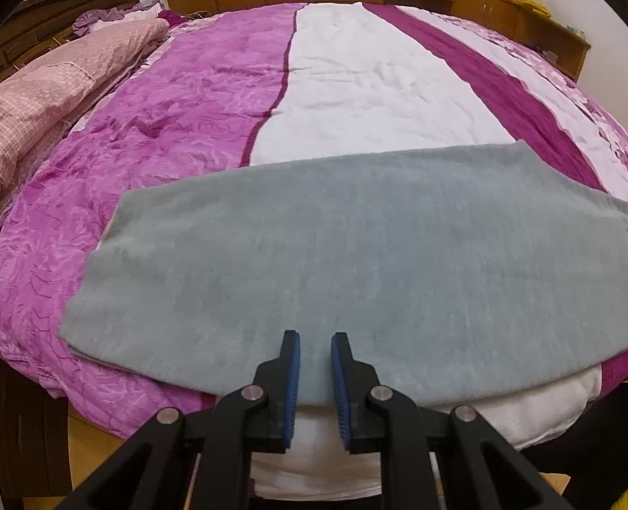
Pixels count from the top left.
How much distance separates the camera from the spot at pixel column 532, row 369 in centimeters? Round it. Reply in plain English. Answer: The spot at pixel column 532, row 369 has a depth from the camera of 11 cm.
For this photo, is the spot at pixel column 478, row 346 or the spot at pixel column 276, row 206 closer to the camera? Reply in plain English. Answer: Weighing the spot at pixel column 478, row 346 against the spot at pixel column 276, row 206 for camera distance, the nearer is the spot at pixel column 478, row 346.
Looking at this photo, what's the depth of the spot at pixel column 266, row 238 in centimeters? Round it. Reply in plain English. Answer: Along the camera's viewing axis, the spot at pixel column 266, row 238 is 17 cm out.
